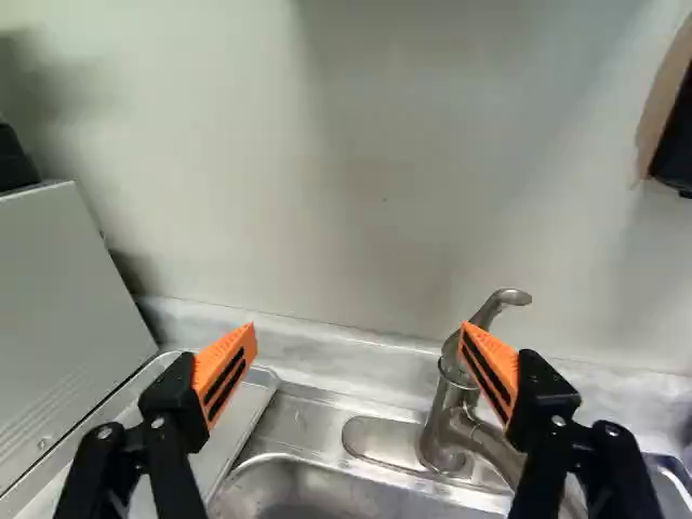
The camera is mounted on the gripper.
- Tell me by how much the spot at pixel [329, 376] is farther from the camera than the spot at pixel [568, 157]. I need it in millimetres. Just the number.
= 182
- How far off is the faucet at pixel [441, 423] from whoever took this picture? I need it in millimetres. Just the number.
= 269
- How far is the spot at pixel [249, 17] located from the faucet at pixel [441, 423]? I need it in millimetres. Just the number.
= 452
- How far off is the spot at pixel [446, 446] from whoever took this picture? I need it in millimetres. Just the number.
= 275
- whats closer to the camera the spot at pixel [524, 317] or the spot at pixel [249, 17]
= spot at pixel [249, 17]
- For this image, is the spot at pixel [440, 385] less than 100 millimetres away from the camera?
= No.
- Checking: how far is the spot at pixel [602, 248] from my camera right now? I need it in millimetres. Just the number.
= 272
